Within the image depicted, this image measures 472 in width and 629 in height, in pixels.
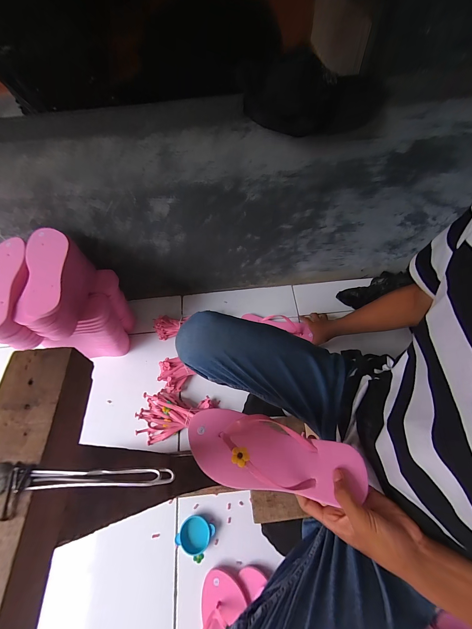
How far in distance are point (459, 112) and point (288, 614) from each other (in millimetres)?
826

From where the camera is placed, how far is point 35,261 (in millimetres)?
573

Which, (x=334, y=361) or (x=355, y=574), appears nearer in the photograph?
(x=355, y=574)

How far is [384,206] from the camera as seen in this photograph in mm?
640

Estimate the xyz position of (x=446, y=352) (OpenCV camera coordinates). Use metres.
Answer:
(0.188, 0.035, 0.226)

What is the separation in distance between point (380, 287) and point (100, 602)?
43.67 inches

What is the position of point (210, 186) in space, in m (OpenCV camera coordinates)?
(-0.059, -0.289, 0.574)

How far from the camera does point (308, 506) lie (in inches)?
13.35

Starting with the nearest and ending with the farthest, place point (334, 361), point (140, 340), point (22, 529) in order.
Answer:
point (22, 529) < point (334, 361) < point (140, 340)

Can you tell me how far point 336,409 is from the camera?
1.444 ft

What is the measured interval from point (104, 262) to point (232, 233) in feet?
1.30

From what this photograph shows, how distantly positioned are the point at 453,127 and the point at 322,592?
79.1cm

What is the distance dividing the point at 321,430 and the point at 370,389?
10.8 cm

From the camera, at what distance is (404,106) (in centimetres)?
47.2

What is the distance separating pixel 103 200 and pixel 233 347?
472mm

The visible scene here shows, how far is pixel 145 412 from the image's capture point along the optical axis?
26.98 inches

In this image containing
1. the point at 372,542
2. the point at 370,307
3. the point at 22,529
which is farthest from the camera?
the point at 370,307

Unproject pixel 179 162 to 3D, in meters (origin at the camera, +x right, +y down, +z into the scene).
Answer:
(-0.116, -0.314, 0.524)

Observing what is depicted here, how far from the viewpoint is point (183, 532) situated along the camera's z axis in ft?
1.92

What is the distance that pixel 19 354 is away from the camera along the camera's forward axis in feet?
0.72

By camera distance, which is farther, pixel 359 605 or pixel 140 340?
pixel 140 340

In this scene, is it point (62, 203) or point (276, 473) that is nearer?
point (276, 473)

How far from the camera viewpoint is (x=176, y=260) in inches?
30.24
